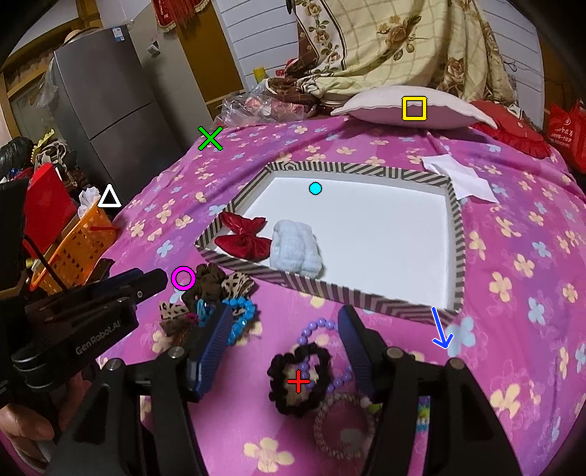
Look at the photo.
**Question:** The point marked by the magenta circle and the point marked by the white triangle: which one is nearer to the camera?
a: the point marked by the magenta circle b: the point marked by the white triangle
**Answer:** a

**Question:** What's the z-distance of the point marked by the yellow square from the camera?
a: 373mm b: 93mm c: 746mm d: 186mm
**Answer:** a

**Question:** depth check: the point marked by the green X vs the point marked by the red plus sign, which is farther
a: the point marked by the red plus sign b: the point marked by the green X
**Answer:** b

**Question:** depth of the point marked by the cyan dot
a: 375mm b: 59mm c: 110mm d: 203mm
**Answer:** a

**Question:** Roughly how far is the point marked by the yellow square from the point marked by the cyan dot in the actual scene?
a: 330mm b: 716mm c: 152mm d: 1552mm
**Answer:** a

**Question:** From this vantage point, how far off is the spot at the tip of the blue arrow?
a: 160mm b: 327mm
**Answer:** a

